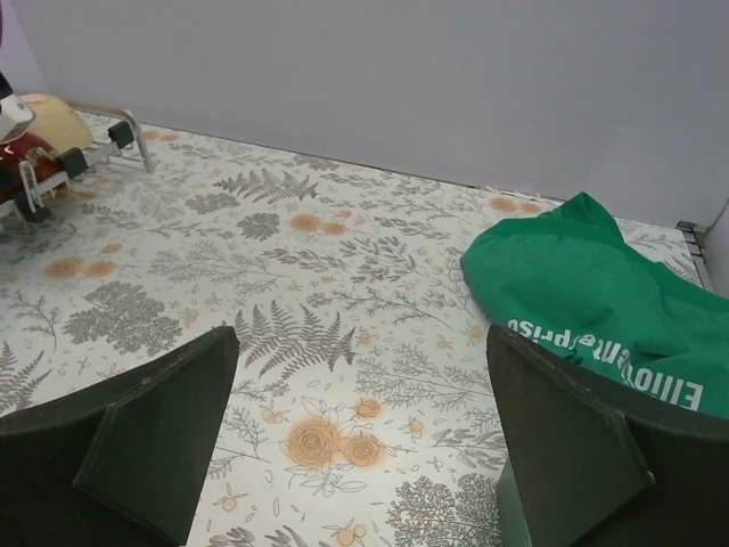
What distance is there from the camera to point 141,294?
0.48m

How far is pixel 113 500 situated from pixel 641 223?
721 millimetres

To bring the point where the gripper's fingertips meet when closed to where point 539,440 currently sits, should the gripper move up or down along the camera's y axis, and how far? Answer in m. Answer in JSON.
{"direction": "down", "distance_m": 0.019}

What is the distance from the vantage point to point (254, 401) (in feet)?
1.29

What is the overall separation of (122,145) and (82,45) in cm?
33.8

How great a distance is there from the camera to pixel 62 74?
840 mm

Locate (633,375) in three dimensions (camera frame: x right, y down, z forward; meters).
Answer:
(0.226, 0.081, 0.372)

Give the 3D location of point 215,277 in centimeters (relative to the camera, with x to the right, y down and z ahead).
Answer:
(-16.9, -0.1, 50.8)

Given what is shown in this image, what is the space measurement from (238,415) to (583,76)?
0.58 m

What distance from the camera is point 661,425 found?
0.217 feet

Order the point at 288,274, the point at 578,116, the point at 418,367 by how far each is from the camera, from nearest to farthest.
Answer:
1. the point at 418,367
2. the point at 288,274
3. the point at 578,116

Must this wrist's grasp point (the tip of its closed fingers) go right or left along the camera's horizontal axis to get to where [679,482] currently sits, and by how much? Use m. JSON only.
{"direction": "right", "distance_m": 0.042}

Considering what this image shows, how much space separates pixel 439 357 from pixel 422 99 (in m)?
0.41

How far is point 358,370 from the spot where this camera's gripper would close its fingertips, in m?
0.28

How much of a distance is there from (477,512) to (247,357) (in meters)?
0.24

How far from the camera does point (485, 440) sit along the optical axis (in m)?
0.38

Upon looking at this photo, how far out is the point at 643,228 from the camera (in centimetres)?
62.8

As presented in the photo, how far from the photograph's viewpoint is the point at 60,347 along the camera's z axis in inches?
16.74

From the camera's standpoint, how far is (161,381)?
0.10 m

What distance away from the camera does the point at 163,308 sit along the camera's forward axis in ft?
1.54

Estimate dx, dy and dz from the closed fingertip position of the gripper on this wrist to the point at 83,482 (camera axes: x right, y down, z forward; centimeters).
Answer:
(-4.2, 1.3, -8.0)

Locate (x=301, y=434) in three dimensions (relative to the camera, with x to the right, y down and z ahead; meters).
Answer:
(-0.053, 0.130, 0.372)

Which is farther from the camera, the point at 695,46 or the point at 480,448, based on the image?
the point at 695,46

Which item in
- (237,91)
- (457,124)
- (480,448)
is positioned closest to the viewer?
(480,448)

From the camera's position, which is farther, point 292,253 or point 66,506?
point 292,253

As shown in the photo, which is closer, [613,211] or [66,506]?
[66,506]

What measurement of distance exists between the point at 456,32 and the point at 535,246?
0.33 m
